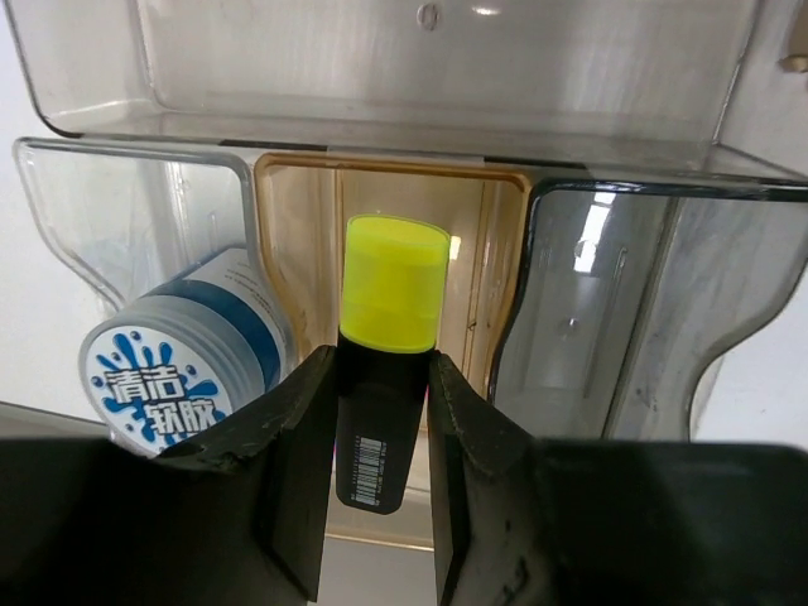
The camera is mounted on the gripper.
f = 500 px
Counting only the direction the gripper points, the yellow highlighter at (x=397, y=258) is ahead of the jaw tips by 6 mm.
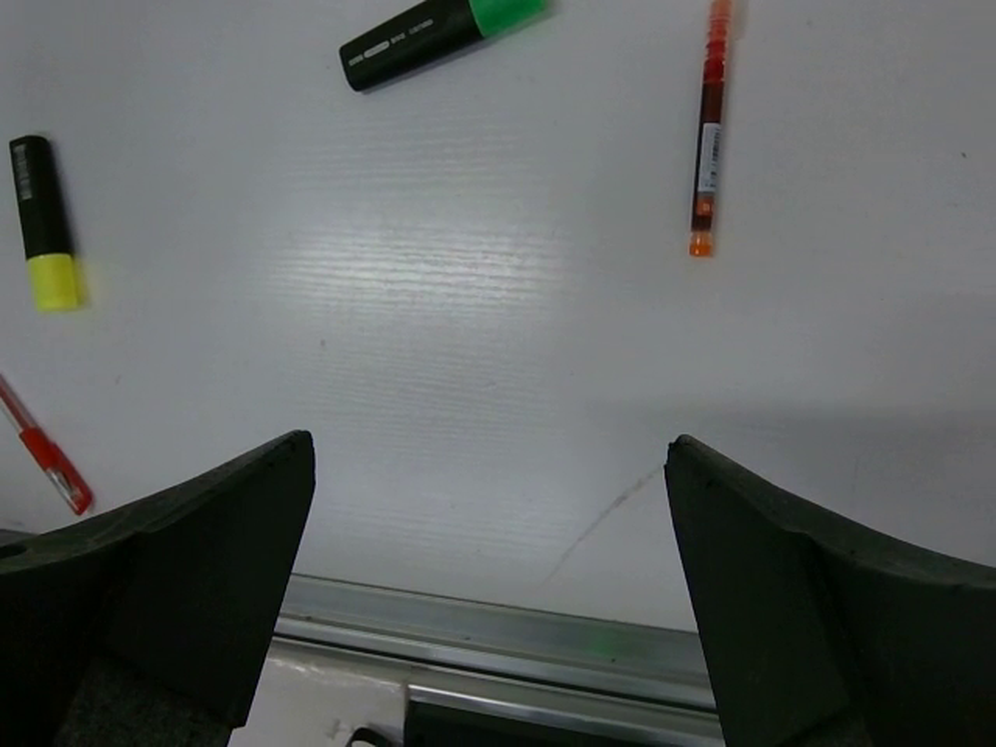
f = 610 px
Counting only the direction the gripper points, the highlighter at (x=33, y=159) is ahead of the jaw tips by 245 mm.
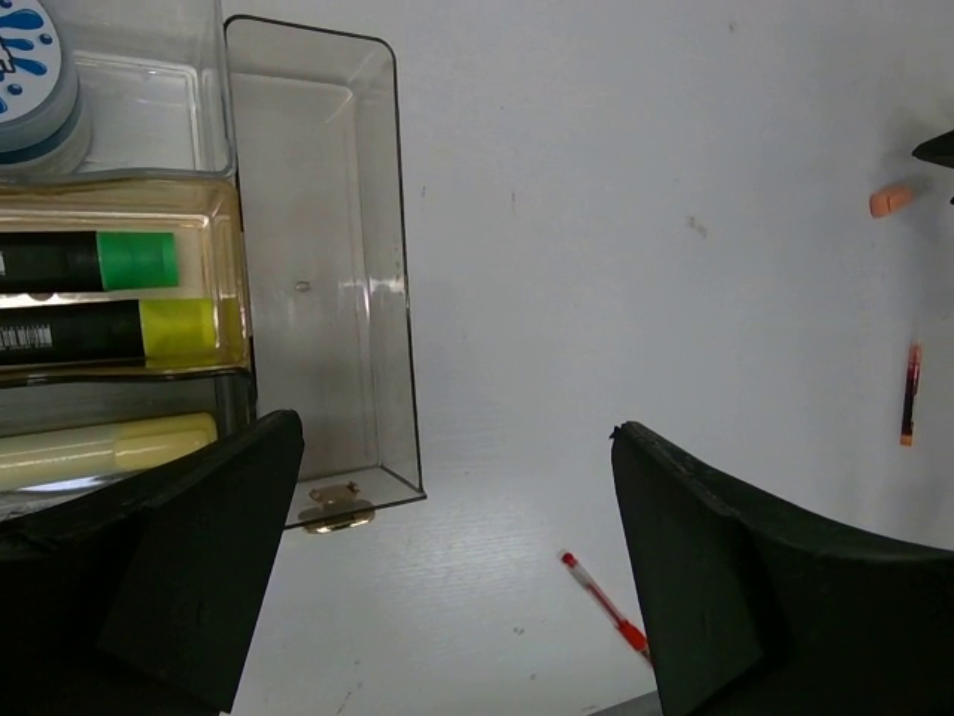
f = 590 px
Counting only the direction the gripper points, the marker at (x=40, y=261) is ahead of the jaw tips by 111 mm.
